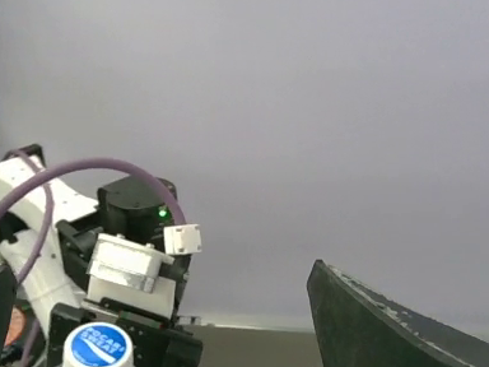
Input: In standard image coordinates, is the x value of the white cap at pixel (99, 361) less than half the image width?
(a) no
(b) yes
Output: (b)
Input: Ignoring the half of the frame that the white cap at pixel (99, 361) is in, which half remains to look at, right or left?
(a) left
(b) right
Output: (b)
